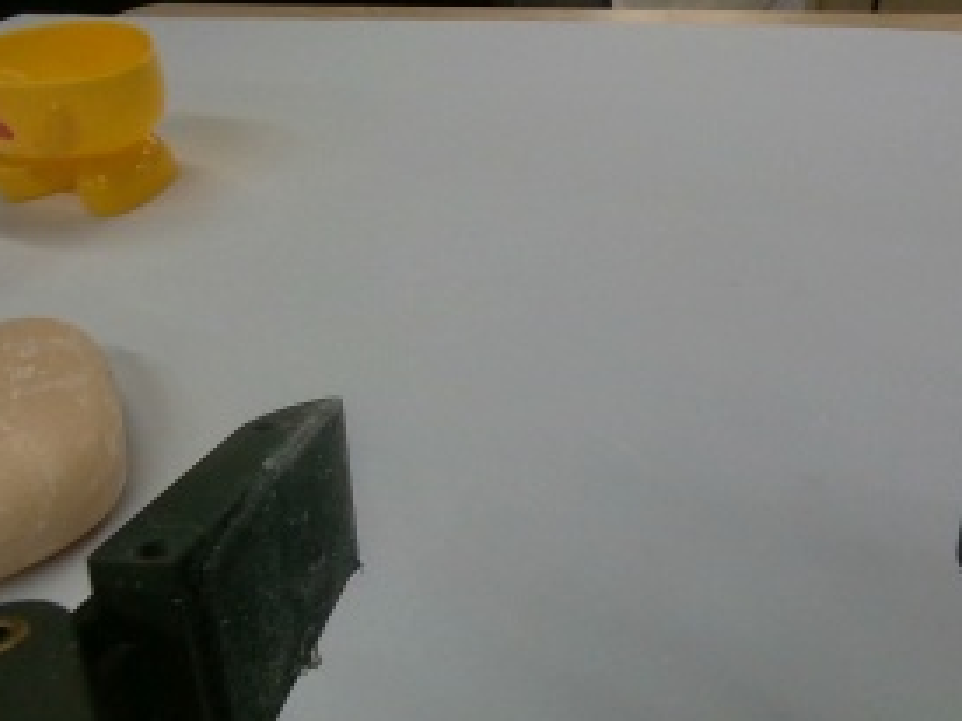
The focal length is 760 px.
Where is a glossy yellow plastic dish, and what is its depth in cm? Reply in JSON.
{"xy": [43, 92], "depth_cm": 27.4}
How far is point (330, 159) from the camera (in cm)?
33.2
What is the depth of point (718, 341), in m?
0.208
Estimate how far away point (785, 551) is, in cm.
15.5
